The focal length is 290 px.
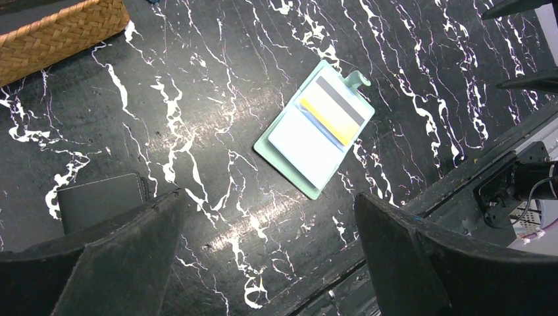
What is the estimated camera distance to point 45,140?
271 mm

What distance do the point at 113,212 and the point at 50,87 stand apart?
0.456ft

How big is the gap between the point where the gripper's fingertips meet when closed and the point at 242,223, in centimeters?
19.0

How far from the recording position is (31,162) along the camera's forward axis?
266 mm

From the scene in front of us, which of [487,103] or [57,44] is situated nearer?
[57,44]

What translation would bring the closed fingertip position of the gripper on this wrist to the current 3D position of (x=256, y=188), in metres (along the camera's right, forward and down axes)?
(-0.018, 0.188, 0.015)

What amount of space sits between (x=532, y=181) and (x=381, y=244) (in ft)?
1.639

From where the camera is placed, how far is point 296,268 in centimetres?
34.6

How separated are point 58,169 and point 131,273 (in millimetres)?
244

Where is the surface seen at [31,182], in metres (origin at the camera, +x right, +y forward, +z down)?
(-0.229, 0.265, 0.021)

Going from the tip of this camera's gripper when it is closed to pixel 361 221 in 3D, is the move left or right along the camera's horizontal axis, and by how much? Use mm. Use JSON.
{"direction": "right", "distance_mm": 45}

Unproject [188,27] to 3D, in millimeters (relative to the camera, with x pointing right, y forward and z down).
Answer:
(-98, 326, -153)

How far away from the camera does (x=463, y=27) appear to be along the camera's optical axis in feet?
1.588

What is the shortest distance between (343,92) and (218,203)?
8.48 inches

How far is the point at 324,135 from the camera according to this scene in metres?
0.364

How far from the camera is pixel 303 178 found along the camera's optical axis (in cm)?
35.3

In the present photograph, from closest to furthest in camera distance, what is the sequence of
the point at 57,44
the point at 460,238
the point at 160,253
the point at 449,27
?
the point at 460,238, the point at 160,253, the point at 57,44, the point at 449,27

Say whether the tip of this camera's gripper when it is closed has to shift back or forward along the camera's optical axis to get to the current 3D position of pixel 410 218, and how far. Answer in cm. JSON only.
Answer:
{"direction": "back", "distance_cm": 4.9}

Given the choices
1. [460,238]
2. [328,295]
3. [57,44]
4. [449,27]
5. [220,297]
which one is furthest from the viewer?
[449,27]

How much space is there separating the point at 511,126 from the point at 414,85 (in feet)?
0.750

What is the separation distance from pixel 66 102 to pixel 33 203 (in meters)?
0.102

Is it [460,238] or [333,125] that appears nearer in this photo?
[460,238]

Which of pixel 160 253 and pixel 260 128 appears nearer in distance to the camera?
pixel 160 253

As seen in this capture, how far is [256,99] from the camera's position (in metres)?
0.347

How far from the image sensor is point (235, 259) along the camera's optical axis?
1.057 ft

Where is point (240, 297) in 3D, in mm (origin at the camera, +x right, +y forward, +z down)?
(-38, 321, 155)

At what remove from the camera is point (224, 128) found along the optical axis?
13.00 inches
